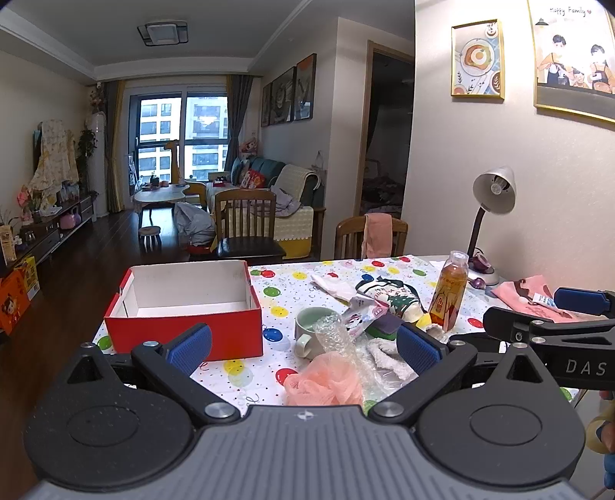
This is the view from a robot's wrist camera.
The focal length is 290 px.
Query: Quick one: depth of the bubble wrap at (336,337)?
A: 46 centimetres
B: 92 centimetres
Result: A
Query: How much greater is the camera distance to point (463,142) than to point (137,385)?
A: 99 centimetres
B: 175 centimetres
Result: A
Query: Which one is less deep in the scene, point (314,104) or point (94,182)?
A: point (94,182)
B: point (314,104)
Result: B
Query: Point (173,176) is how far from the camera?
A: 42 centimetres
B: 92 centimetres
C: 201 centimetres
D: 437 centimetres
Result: D
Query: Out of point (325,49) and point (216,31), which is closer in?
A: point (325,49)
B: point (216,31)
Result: A
